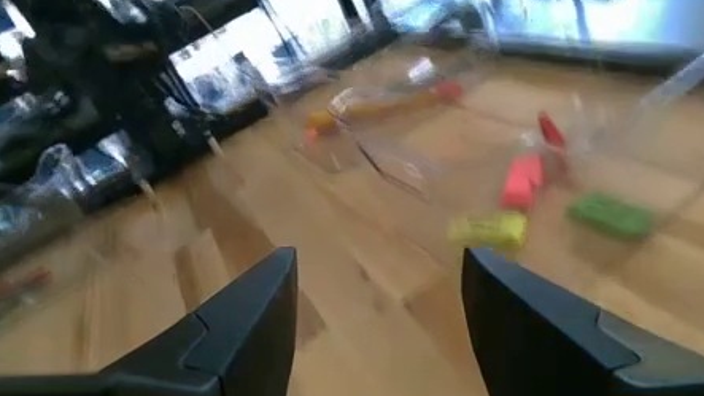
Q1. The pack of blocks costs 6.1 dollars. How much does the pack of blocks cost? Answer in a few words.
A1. 6.1 dollars

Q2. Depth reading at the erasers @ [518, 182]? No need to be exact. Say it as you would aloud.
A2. thirty-seven centimetres

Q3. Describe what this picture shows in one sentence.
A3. A tilted, slightly blurry view past two dark gripper fingers shows a table with small red, yellow and green objects and some clear plastic items on it.

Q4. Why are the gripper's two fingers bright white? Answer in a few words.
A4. They aren't white; they're dark grey or black.

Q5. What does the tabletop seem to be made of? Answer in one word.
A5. Wood

